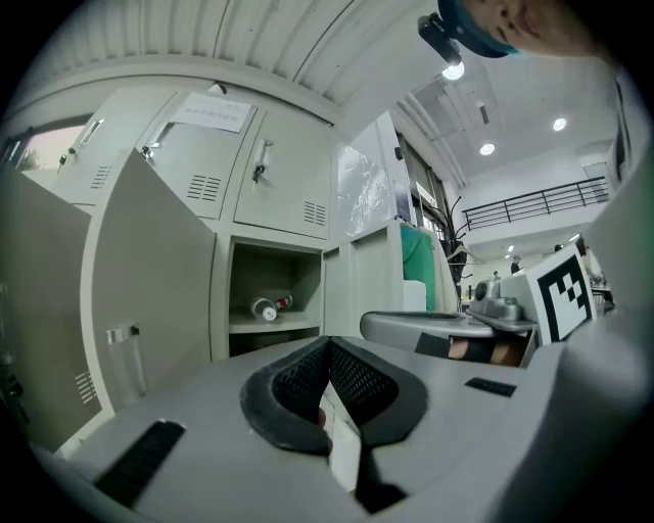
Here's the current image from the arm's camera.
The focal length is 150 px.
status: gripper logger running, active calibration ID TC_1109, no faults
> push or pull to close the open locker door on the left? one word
Push
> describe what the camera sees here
A wrist or gripper view of pale grey metal lockers with some doors open, black gripper fingers in front, and a bright room with a railed upper level behind.
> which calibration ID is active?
TC_1109
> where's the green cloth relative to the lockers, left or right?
to the right of them
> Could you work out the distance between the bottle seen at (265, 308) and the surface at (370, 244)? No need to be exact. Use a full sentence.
Taking depth into account, the bottle seen at (265, 308) and the surface at (370, 244) are 12 in apart.
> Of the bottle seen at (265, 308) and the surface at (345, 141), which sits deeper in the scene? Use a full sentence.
Of the bottle seen at (265, 308) and the surface at (345, 141), the more distant from the viewpoint is the surface at (345, 141).
